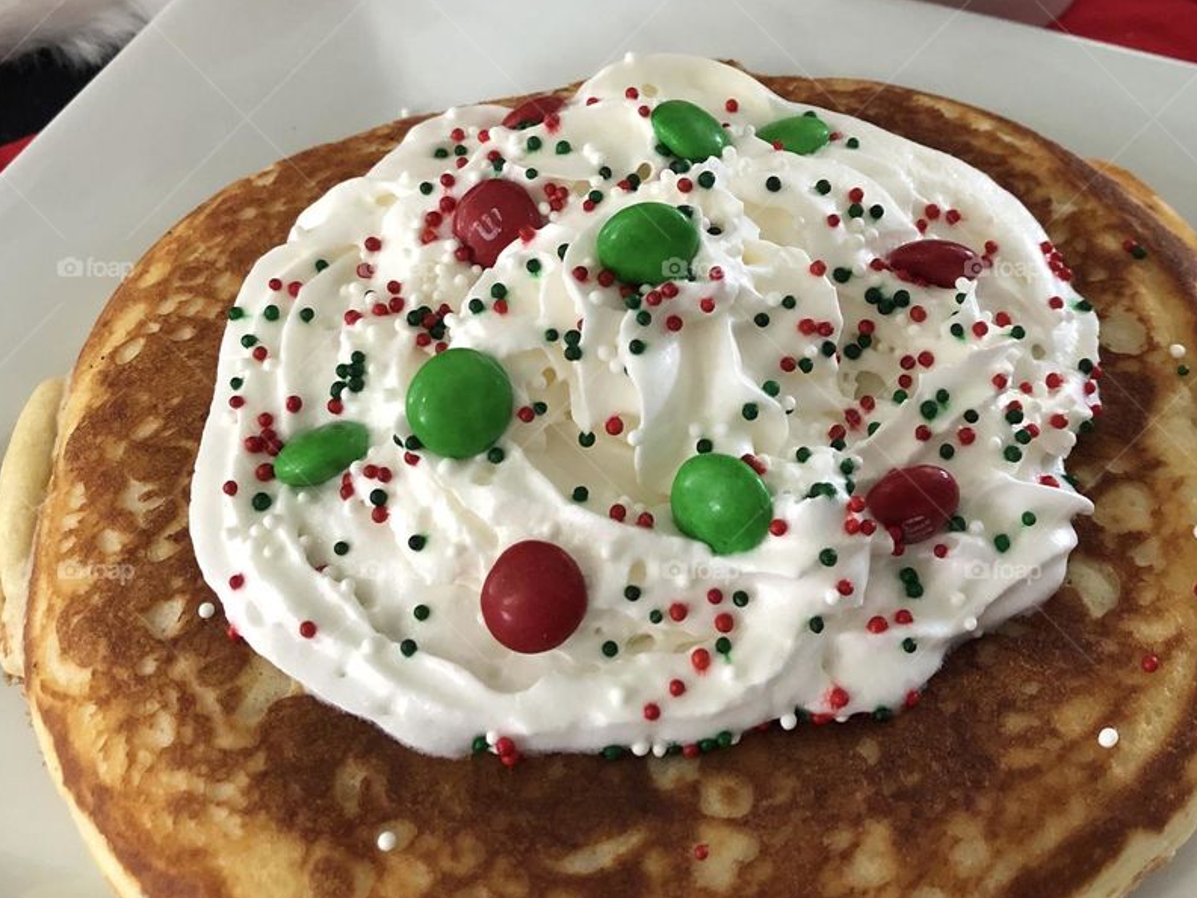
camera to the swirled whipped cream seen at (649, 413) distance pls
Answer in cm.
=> It's 35.0 cm away.
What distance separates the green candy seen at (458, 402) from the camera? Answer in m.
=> The depth is 0.345 m.
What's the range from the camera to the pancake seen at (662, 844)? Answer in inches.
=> That's 13.1 in.
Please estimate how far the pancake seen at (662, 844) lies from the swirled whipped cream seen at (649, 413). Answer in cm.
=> Roughly 5.9 cm.
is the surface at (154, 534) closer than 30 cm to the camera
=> No.
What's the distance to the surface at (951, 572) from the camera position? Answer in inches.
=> 13.6 in, roughly.
